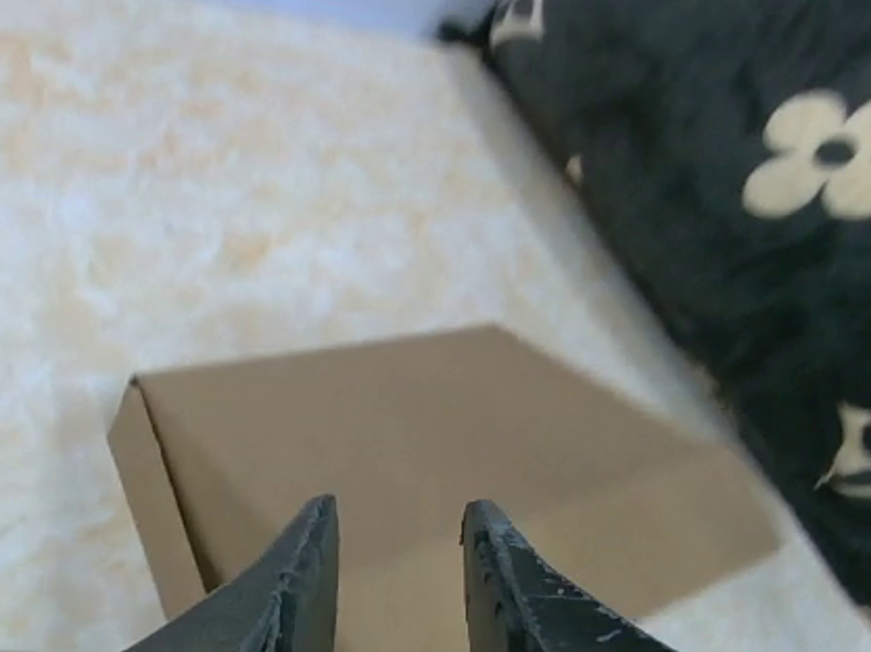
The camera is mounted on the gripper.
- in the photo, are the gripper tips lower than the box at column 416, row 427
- yes
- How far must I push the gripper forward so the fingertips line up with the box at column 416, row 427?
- 18.4 cm
